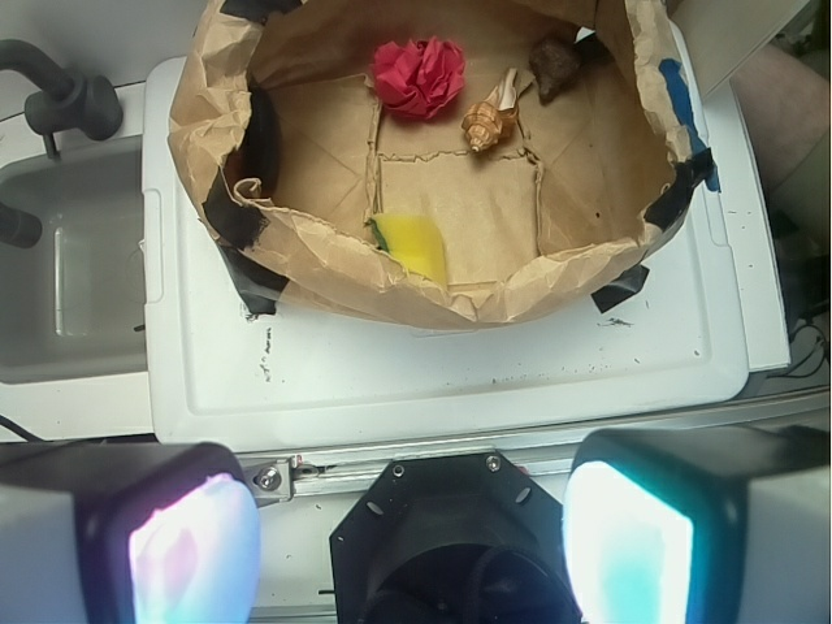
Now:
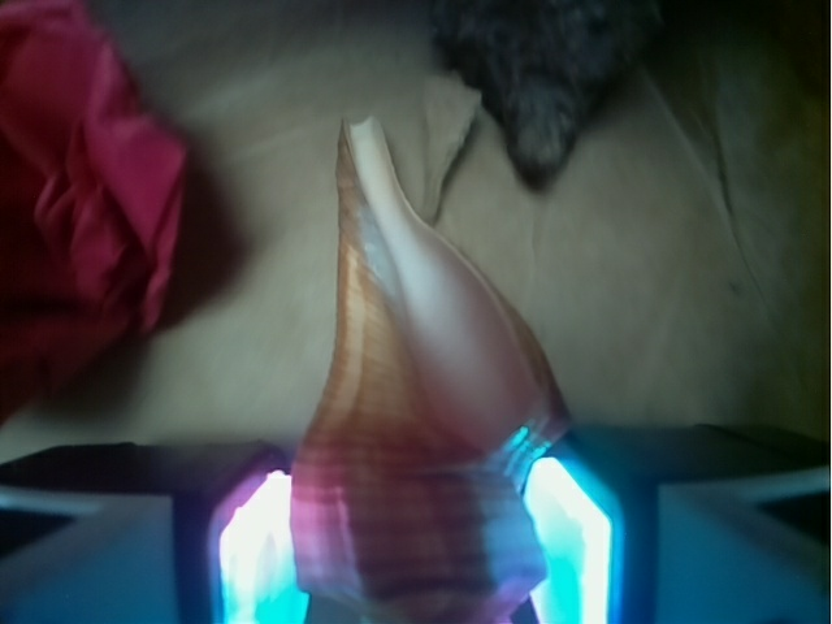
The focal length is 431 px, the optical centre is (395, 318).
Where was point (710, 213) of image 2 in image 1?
[588, 123]
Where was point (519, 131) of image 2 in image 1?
[541, 86]
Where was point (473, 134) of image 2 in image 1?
[531, 86]
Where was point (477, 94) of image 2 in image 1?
[535, 76]
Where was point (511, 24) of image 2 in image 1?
[544, 62]
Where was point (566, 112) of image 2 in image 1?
[551, 83]
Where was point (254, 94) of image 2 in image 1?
[481, 62]
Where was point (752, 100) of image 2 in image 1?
[606, 94]
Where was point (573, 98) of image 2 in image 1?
[553, 80]
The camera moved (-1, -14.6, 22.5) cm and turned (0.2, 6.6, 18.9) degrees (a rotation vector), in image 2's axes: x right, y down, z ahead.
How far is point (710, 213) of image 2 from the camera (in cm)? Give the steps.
Match in image 1: (588, 123)
Lens distortion: too large to triangulate
Depth by eye ~ 7.7 cm
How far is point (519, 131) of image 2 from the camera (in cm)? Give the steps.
Match in image 1: (541, 86)
Lens distortion: small
With the camera's turn undone = (541, 86) rotated by (-0.2, -6.6, -18.9) degrees = (408, 67)
Shift in x = 408 - 519 = -111 px
Pixels from centre = 408 - 395 = 13 px
Depth = (focal length * move right - pixels from centre * move ahead) / shift = (431 * (-1) - 13 * 22.5) / (-111) = (-431 - 292.5) / (-111) = -723.5 / (-111) = 6.5 cm
